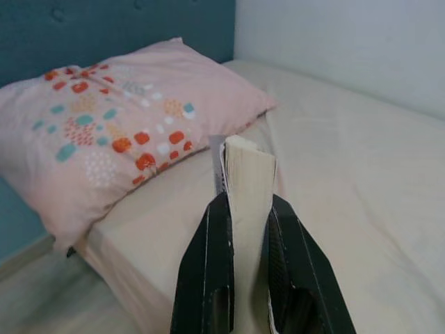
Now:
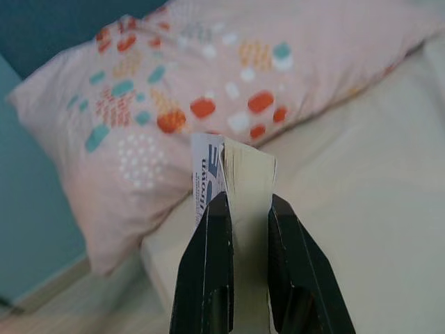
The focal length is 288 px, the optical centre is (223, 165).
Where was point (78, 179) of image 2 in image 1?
[48, 181]
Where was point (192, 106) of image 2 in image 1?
[135, 137]
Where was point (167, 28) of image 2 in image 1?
[111, 82]
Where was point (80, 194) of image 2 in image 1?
[49, 192]
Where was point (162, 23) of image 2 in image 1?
[106, 77]
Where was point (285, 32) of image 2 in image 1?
[190, 96]
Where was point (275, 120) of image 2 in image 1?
[184, 149]
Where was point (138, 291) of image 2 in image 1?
[43, 302]
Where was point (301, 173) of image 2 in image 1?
[200, 180]
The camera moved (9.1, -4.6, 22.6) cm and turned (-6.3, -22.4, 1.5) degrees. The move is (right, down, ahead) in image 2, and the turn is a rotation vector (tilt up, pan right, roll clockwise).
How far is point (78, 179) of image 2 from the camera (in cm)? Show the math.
Match in image 1: (48, 181)
Lens distortion: small
Without the rotation = (48, 181) rotated by (6.3, 22.4, -1.5) degrees = (178, 152)
Shift in x = 178 - 78 = 100 px
Pixels from centre = 178 - 223 = -45 px
Depth = (focal length * move right - pixels from centre * move ahead) / shift = (288 * 9.1 - (-45) * 22.6) / 100 = (2620.8 - (-1017)) / 100 = 3637.8 / 100 = 36.4 cm
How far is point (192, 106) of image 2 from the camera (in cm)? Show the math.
Match in image 1: (135, 137)
Lens distortion: small
Without the rotation = (135, 137) rotated by (6.3, 22.4, -1.5) degrees = (249, 107)
Shift in x = 249 - 192 = 57 px
Pixels from centre = 249 - 223 = 26 px
Depth = (focal length * move right - pixels from centre * move ahead) / shift = (288 * 9.1 - 26 * 22.6) / 57 = (2620.8 - 587.6) / 57 = 2033.2 / 57 = 35.7 cm
